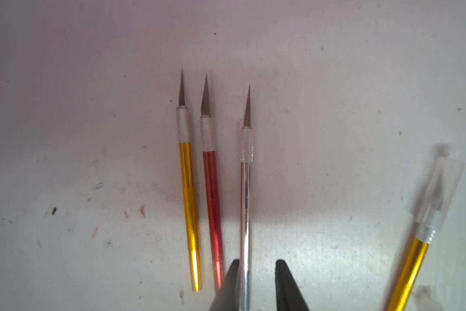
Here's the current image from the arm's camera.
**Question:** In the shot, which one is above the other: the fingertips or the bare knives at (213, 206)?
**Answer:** The bare knives at (213, 206)

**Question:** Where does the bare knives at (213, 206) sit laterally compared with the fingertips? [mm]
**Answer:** Left 29 mm

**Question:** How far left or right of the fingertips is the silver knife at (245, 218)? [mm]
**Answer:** Left 8 mm

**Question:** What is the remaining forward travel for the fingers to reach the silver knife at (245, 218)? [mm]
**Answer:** About 40 mm

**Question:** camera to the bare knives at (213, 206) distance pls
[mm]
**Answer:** About 130 mm

